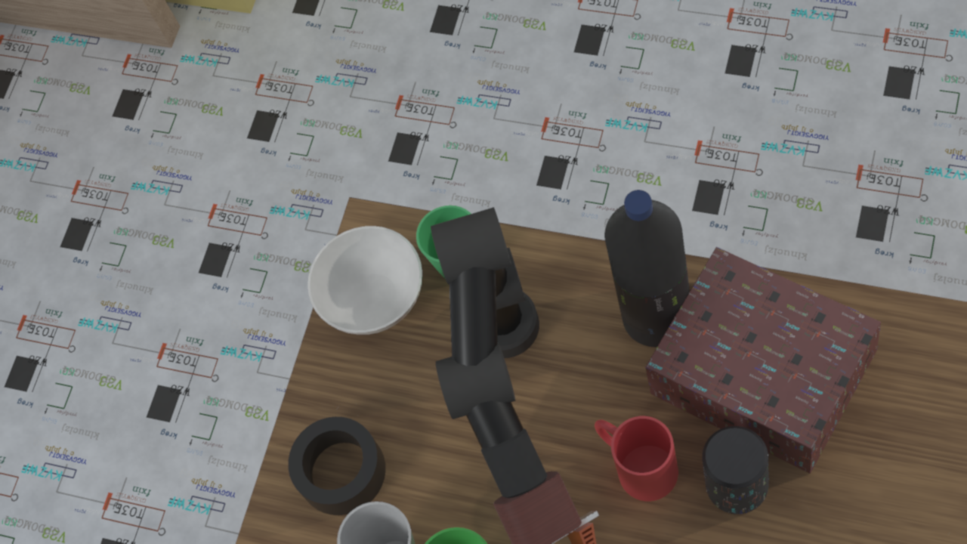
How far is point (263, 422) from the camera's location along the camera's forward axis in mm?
2799

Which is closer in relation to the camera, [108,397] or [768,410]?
[768,410]

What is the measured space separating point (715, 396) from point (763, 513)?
155 mm

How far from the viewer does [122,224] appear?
3.02 meters

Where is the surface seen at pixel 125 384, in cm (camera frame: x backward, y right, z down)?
(-287.4, -63.6, 19.9)

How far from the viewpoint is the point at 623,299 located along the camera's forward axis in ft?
6.30

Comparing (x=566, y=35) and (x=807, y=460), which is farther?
(x=566, y=35)

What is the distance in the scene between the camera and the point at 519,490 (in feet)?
5.80

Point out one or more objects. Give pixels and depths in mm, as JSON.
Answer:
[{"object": "box", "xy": [763, 357], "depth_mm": 1891}]

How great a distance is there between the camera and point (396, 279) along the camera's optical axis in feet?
6.92

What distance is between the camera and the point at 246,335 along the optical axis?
2.88 meters

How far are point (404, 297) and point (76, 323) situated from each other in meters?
1.06

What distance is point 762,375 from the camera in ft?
6.17

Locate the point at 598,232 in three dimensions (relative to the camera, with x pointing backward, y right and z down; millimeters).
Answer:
(-2848, 203, -70)

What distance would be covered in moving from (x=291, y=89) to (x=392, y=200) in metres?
0.33

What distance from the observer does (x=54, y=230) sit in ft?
9.95

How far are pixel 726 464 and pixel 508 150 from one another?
48.21 inches

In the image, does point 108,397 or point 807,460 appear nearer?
point 807,460
